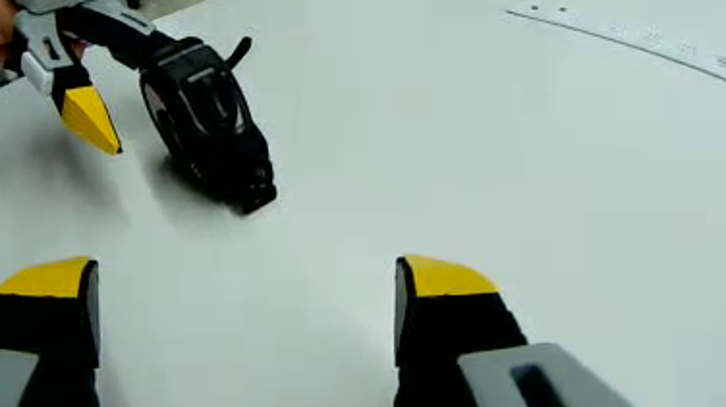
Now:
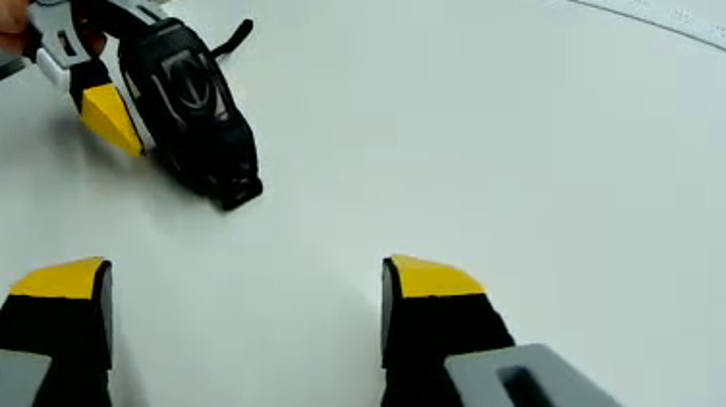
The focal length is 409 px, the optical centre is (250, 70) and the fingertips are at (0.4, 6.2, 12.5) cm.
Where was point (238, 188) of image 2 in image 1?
[255, 194]
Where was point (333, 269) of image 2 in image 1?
[341, 272]
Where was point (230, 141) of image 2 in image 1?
[246, 150]
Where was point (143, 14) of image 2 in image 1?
[131, 21]
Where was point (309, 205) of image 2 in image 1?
[319, 211]
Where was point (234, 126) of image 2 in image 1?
[250, 136]
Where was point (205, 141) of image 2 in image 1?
[223, 150]
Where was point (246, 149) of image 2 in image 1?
[261, 157]
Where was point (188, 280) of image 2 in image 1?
[208, 279]
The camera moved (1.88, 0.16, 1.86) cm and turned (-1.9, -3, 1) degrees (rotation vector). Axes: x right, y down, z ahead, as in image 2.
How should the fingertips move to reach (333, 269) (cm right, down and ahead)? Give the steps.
Match in image 1: (341, 272)
Lens distortion: too large to triangulate
Depth by eye ≈ 15.2 cm
Right of the camera ≈ 3.4 cm
Down from the camera ≈ 8.2 cm
Offset = (right, down, depth) - fingertips = (3.4, 8.2, 15.2) - (0.4, 6.2, 12.5) = (3.0, 2.0, 2.7) cm
If I closed now, would that point be between the fingertips? no
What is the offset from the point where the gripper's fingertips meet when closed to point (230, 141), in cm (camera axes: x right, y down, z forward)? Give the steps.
Match in image 1: (246, 150)
Lens distortion: small
With the camera's turn undone = (246, 150) rotated by (1.9, 3, -1) degrees = (269, 136)
Disparity in x = 269 - 230 = 39 px
Pixels from centre = 269 - 250 = 19 px
Depth = (focal length × move right - pixels from centre × move ahead) / disparity = (409 × 1.88 - 19 × 1.86) / 39 = (768.92 - 35.34) / 39 = 733.58 / 39 = 18.8 cm
Right of the camera = (x - centre x) × depth / focal length = (230 - 250) × 18.8 / 409 = -0.9 cm
Down from the camera = (y - centre y) × depth / focal length = (141 - 70) × 18.8 / 409 = 3.3 cm
Offset = (right, down, depth) - fingertips = (-0.9, 3.3, 18.8) - (0.4, 6.2, 12.5) = (-1.3, -2.9, 6.3) cm
If I closed now, would that point be between the fingertips? no
